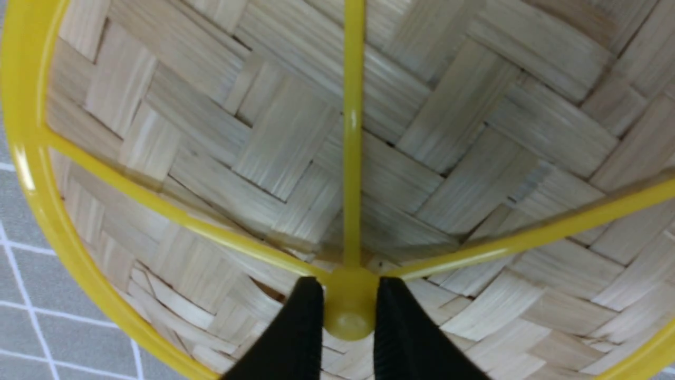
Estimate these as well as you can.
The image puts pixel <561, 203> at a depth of 11.4 cm.
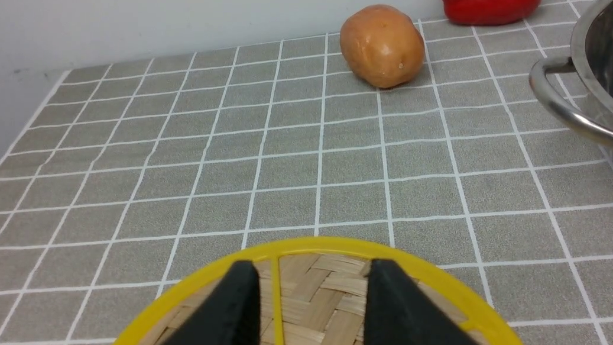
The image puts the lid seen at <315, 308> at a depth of 26.6 cm.
